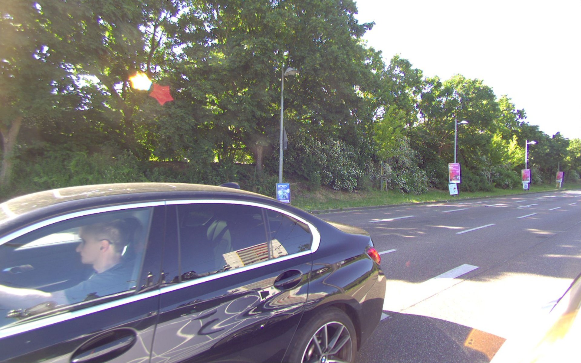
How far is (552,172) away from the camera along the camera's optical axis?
57639 millimetres

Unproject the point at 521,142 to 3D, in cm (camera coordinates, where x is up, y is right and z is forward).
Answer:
(606, 4130, 5281)

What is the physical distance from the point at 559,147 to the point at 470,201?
132 ft

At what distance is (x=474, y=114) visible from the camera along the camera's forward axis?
89.0 ft

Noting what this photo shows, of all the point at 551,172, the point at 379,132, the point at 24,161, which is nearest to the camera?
the point at 24,161

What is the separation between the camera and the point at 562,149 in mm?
46477

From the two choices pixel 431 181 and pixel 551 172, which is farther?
pixel 551 172

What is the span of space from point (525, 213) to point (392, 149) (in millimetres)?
13558

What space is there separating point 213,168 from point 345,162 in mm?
9805

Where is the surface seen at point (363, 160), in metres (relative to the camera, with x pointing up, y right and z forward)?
(1.25, 5.84, 22.73)

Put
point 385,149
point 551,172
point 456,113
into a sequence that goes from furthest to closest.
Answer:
point 551,172
point 456,113
point 385,149

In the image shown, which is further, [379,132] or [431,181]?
[431,181]

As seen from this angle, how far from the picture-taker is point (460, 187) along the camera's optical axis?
30.6 metres

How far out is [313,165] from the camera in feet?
65.4

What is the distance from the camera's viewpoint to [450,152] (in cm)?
3458

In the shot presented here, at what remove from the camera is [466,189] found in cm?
3101

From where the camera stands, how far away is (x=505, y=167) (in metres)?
41.2

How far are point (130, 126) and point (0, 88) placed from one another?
775 centimetres

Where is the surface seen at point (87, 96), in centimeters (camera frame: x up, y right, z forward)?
(296, -750, 1134)

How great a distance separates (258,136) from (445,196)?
635 inches

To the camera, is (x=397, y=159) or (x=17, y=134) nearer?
(x=17, y=134)

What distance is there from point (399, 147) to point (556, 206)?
1177cm

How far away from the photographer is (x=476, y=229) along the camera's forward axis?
29.3 ft
